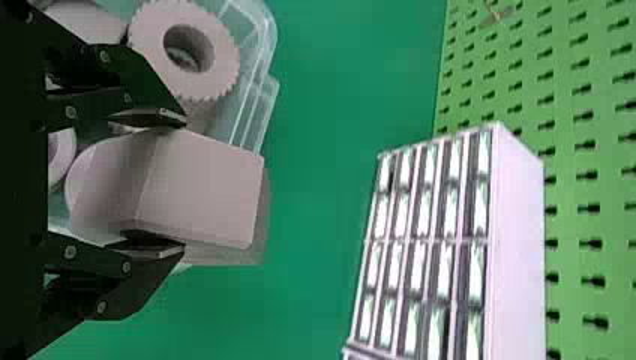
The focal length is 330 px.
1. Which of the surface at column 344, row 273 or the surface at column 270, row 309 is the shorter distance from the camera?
the surface at column 270, row 309
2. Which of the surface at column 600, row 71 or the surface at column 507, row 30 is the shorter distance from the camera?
the surface at column 600, row 71
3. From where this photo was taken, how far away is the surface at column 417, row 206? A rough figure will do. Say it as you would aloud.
four hundred ninety-eight millimetres
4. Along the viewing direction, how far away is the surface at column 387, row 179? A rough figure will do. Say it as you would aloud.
five hundred fifty-six millimetres
